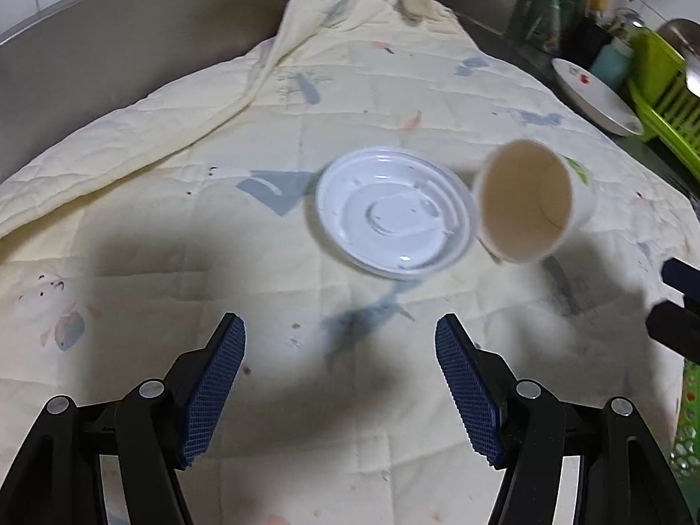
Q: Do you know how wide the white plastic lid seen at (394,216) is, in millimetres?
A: 100
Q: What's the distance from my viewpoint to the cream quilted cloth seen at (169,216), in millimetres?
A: 186
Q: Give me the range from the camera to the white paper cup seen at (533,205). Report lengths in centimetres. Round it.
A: 18
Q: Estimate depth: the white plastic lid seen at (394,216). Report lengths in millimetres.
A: 212
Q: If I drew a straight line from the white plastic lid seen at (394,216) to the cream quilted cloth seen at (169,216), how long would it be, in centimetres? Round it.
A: 14
